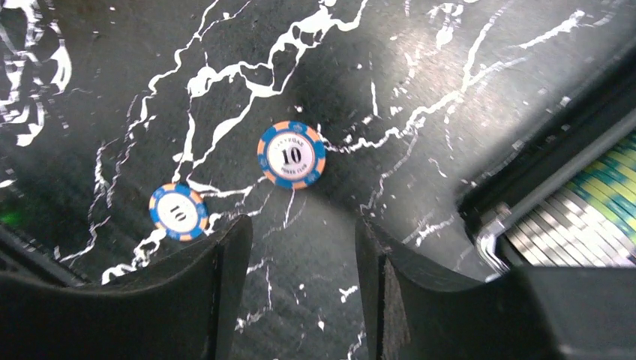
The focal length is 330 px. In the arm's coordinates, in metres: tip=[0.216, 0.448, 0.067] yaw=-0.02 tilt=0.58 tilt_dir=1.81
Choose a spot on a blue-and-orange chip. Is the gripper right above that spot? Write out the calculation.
Blue-and-orange chip: pixel (291, 155)
Where the gripper would land: (318, 187)
Error right in the picture: about -0.015 m
Error up in the picture: about 0.020 m
Picture right, in the arm's axes = (cos(yaw), sin(yaw)) = (cos(-0.02), sin(-0.02)) = (1.000, -0.020)
Picture up, in the arm's axes = (-sin(yaw), cos(yaw)) = (0.020, 1.000)
Move = error right * picture right + error up * picture up = -0.015 * (1.000, -0.020) + 0.020 * (0.020, 1.000) = (-0.015, 0.020) m
Target = tip + move = (0.216, 0.448) + (-0.015, 0.020) = (0.201, 0.468) m
Distance to move = sqrt((-0.015)^2 + 0.020^2) = 0.025 m
Lined up (within 0.02 m)? 0.025 >= 0.02, so no
